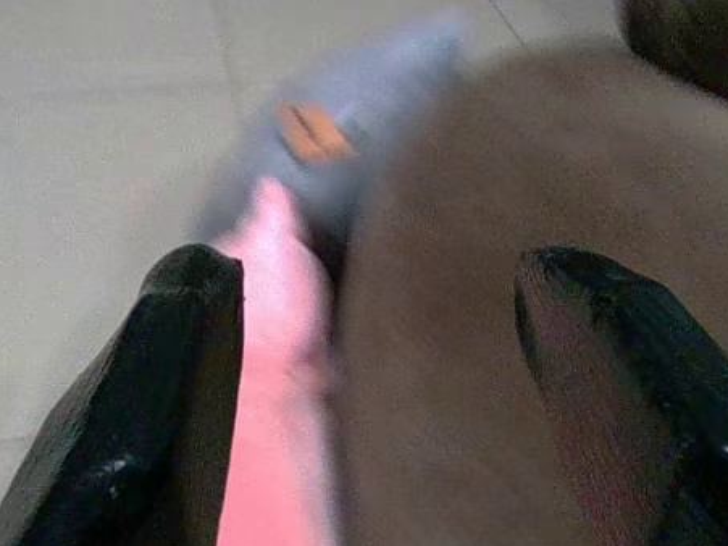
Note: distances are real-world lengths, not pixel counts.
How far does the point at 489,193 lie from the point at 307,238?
0.129m

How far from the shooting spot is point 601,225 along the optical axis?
39.0cm

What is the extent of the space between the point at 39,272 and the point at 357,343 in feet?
1.768

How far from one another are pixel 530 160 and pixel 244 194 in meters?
0.214

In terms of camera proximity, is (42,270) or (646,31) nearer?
(646,31)

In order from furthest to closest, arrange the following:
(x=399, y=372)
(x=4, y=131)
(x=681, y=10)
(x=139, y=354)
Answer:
(x=4, y=131) > (x=681, y=10) > (x=399, y=372) > (x=139, y=354)

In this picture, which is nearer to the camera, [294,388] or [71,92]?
[294,388]

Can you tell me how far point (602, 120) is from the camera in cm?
45.8

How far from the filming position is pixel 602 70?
1.702ft

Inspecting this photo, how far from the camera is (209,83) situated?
99.0 cm

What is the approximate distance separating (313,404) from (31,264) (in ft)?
1.792

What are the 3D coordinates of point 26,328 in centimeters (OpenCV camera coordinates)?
(-37.0, 6.1, 70.4)

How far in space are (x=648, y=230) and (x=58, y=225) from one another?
0.685m

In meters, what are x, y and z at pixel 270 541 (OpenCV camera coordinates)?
(-0.042, 0.119, 0.298)

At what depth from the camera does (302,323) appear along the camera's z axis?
0.383 m

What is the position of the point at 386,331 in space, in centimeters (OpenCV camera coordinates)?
(1.2, 3.2, 36.0)

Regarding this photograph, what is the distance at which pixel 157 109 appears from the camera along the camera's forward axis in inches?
36.99

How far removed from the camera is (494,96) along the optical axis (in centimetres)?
49.4

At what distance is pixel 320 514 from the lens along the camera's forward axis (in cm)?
31.3

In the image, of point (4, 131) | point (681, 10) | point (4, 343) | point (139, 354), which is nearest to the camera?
point (139, 354)

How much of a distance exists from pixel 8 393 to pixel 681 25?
2.278 feet

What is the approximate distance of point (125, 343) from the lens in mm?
68
